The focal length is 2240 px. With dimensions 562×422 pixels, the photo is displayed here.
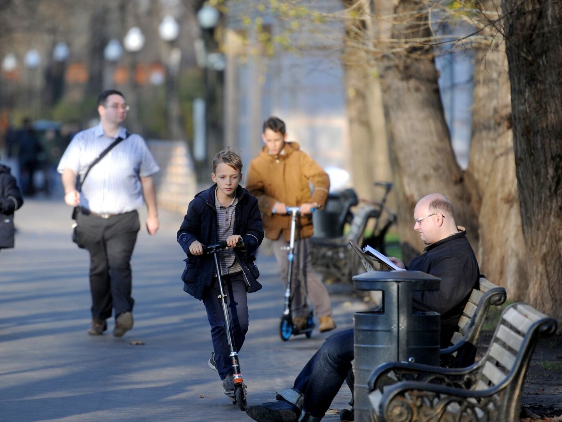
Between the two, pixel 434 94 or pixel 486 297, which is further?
pixel 434 94

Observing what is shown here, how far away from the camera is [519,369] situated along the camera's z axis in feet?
32.6

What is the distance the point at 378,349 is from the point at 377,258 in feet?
3.15

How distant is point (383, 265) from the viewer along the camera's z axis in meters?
12.4

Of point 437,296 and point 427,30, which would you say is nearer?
point 437,296

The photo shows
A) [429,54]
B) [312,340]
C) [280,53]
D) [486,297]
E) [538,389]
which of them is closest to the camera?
[486,297]

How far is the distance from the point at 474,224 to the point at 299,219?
4330mm

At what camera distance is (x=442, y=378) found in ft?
34.7

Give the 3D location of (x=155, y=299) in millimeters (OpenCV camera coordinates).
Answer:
(-1385, 979, 24827)

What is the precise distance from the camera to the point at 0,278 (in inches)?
1103

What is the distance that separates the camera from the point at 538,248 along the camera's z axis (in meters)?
17.4

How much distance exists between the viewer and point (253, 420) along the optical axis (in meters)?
13.2

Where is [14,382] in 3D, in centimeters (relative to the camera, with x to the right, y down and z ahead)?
(-183, 118, 1539)

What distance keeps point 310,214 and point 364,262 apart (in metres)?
6.51

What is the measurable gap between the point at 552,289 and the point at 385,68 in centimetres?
749

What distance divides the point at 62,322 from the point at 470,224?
4795 mm

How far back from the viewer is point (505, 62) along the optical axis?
2175cm

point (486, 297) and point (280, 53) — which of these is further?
point (280, 53)

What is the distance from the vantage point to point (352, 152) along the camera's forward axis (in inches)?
1638

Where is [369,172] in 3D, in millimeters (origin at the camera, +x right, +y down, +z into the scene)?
(1613, -691, 40776)

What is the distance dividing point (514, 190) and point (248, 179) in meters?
3.25

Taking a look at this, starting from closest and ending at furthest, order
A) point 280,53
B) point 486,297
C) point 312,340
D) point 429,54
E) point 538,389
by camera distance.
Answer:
1. point 486,297
2. point 538,389
3. point 312,340
4. point 429,54
5. point 280,53

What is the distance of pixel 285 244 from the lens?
19.8 m
